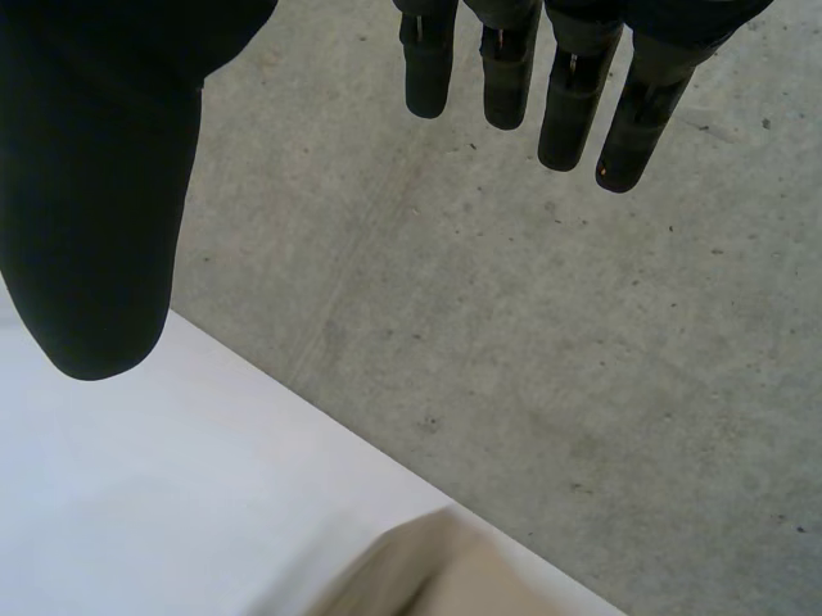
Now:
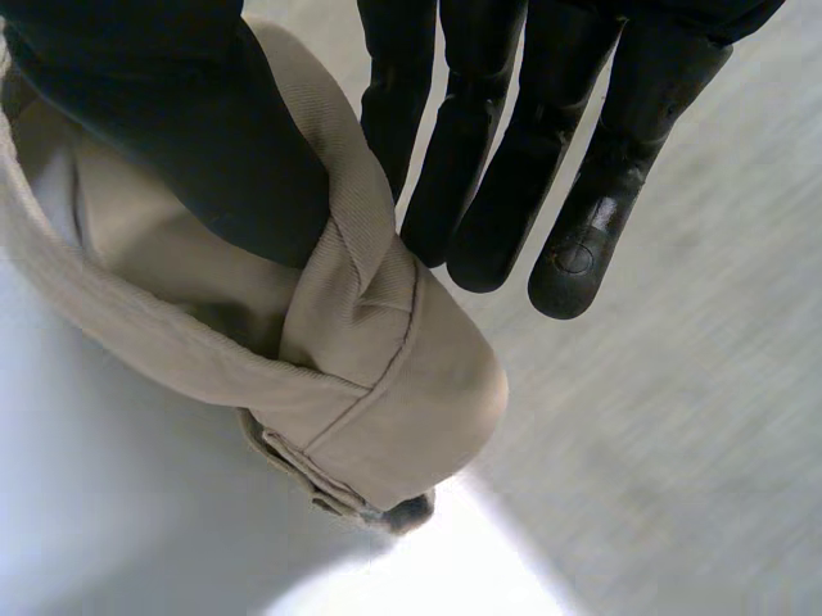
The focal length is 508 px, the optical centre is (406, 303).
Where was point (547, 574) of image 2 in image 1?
[528, 551]
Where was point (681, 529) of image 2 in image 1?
[626, 466]
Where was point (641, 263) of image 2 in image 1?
[515, 245]
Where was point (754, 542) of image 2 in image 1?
[686, 455]
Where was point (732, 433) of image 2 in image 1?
[638, 367]
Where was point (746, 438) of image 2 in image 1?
[650, 367]
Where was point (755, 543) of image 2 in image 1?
[687, 456]
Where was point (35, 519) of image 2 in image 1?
out of view
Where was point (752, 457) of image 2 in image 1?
[659, 382]
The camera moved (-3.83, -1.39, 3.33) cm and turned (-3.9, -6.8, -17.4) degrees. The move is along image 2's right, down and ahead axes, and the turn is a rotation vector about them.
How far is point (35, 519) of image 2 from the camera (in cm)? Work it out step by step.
Same point in image 1: out of view, so can't triangulate
Estimated depth ≈ 33.0 cm
